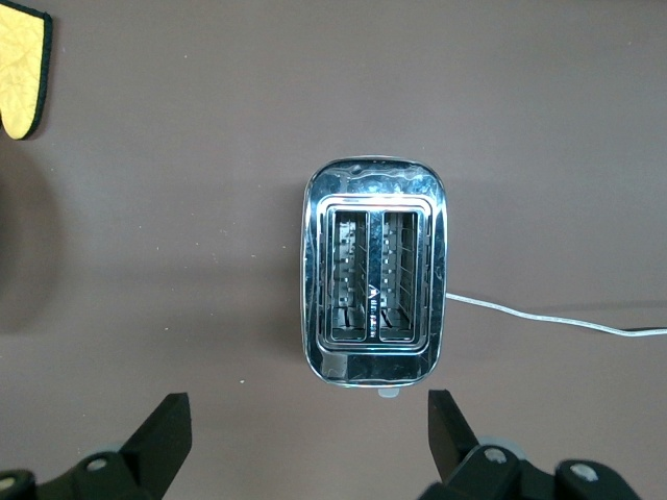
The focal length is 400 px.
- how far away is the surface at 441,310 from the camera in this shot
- 43.6 centimetres
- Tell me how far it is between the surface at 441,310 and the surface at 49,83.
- 63.5 centimetres
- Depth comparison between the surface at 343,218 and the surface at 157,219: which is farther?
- the surface at 157,219
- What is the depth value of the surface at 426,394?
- 62.1 centimetres
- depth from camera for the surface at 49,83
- 58.5 centimetres
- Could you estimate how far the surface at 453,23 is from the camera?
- 57.8 centimetres
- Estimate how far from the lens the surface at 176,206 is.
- 59.8 centimetres
